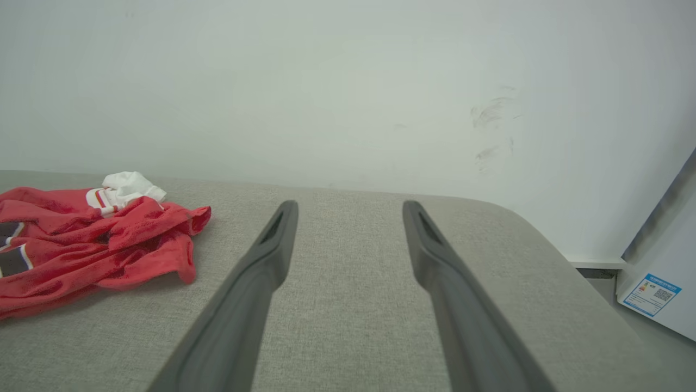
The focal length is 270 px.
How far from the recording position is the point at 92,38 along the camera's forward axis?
503mm

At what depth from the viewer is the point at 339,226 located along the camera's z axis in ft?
1.127

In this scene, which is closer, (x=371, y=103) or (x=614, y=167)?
(x=371, y=103)

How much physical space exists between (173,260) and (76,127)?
64.2 centimetres

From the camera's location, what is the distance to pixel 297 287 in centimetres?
24.9

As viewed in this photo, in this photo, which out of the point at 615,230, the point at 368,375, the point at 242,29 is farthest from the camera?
the point at 615,230

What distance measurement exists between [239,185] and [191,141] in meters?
0.265

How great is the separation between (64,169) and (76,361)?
2.395 feet

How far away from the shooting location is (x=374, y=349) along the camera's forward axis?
208 millimetres

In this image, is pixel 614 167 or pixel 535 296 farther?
pixel 614 167

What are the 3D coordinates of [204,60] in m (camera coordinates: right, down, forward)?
(-0.288, -0.269, 0.523)

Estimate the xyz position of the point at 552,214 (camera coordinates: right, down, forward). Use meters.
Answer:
(0.540, 0.054, 0.682)

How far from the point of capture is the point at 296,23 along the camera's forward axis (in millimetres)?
494

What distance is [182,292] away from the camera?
0.764ft

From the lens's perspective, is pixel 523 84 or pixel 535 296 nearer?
pixel 535 296

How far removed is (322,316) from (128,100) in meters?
0.646

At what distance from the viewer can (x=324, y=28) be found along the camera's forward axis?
0.498 metres

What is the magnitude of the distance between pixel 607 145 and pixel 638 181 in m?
0.160

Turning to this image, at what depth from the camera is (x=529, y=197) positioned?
25.97 inches

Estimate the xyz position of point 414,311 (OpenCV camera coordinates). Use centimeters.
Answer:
(6.1, 10.9, 24.1)

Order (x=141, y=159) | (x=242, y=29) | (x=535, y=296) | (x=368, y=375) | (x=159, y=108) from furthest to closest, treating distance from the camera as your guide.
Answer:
(x=141, y=159) > (x=159, y=108) > (x=242, y=29) > (x=535, y=296) > (x=368, y=375)

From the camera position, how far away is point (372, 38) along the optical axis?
19.91 inches

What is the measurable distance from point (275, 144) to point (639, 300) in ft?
3.342
